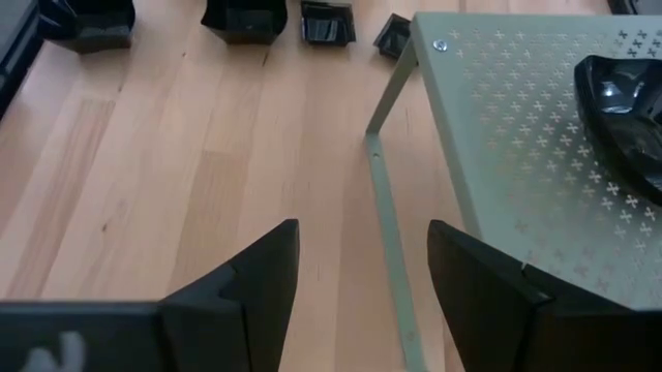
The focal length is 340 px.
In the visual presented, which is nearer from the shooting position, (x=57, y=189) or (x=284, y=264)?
(x=284, y=264)

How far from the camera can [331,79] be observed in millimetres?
381

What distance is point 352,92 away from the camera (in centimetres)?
37.7

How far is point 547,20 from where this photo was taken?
232 millimetres

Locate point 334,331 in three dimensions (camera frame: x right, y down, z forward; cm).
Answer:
(0.3, 12.2, 28.0)

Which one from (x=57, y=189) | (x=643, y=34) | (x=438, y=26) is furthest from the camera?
(x=57, y=189)

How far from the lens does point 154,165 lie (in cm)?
31.4

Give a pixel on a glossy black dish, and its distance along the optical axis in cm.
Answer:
[626, 103], 18.2 cm

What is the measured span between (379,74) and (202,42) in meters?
0.20

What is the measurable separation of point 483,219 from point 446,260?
0.09 metres

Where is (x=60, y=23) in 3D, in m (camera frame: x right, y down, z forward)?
(-0.275, -0.165, 0.339)

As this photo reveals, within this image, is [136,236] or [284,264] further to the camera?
[136,236]

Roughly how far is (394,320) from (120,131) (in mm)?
311

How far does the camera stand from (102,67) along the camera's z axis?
1.144ft

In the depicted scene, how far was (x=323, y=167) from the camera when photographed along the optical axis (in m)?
0.34

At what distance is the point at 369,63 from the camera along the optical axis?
0.40m

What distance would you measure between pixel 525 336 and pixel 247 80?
1.178ft

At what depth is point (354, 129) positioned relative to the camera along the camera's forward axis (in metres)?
0.36
